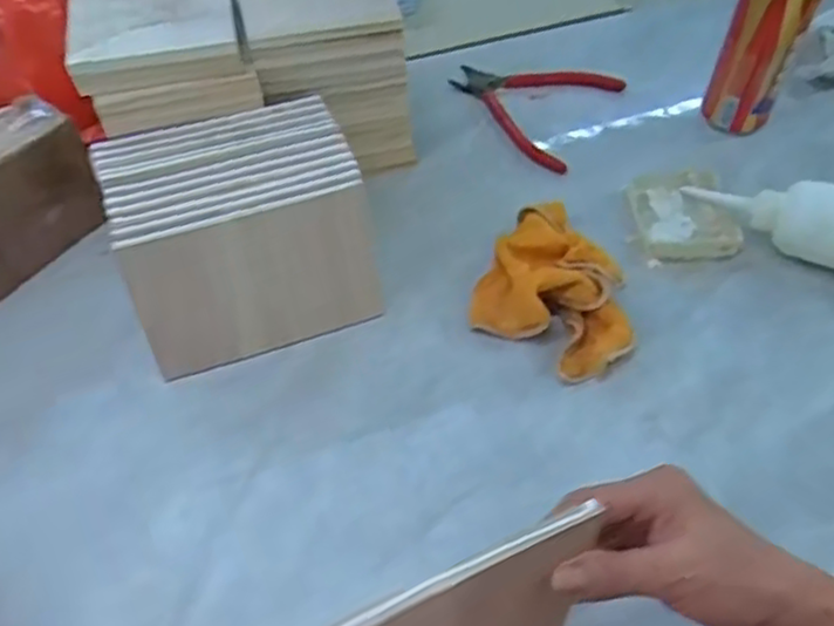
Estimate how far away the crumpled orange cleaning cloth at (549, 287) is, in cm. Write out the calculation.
Edge pixels: (493, 258), (634, 340)
Actual size parallel to the image plane ≈ 11.3 cm
Size in the image = √((634 - 493)² + (340 - 258)²) = 163 px
Focal length ≈ 800 px
Depth = focal length · actual size / size in the image = 800 · 11.3 / 163 = 55.5 cm
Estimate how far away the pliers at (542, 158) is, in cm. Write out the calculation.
Edge pixels: (448, 83), (626, 83)
Actual size parallel to the image plane ≈ 15.4 cm
Size in the image = 626 - 448 = 178 px
Depth = focal length · actual size / size in the image = 800 · 15.4 / 178 = 69.2 cm
